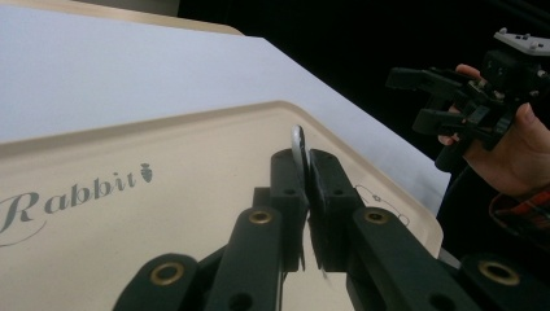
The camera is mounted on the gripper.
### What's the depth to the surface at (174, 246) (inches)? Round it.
7 in

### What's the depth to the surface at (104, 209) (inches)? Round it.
7 in

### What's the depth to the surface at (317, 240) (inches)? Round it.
3 in

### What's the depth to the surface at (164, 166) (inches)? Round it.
9 in

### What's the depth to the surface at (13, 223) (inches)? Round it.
6 in

